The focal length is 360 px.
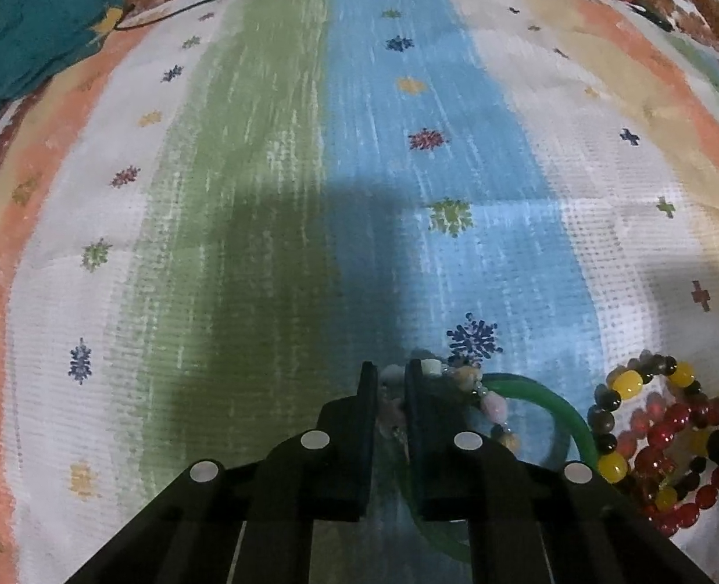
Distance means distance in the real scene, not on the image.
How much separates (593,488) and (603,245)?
135 millimetres

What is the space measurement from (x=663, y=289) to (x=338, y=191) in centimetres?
17.5

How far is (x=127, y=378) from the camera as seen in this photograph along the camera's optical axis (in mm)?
132

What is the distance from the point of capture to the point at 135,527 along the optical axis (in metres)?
0.048

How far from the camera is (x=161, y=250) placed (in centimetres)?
15.8

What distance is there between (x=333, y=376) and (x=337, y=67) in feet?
0.667

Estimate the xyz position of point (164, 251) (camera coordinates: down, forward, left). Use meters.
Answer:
(-0.020, 0.158, 0.098)

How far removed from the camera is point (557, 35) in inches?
9.48

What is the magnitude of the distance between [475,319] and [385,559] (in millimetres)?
102

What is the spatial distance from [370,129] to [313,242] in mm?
77

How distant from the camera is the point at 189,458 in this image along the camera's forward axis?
0.391 ft

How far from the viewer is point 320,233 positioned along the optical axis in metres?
0.159

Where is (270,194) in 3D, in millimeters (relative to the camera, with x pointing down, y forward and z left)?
(-48, 170, 45)

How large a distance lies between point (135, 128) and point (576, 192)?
0.951ft

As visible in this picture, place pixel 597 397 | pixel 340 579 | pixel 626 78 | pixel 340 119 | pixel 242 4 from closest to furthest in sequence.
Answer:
1. pixel 340 579
2. pixel 597 397
3. pixel 340 119
4. pixel 626 78
5. pixel 242 4

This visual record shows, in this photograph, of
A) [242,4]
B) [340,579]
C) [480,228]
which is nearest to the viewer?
[340,579]

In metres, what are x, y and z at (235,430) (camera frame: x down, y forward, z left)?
(0.053, 0.125, 0.049)

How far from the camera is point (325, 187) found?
0.169 meters

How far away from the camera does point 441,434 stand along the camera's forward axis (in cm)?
7.9

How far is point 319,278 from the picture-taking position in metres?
0.151

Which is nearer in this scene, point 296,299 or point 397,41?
point 296,299

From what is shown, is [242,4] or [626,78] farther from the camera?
[242,4]

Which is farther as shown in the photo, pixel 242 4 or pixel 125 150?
pixel 242 4
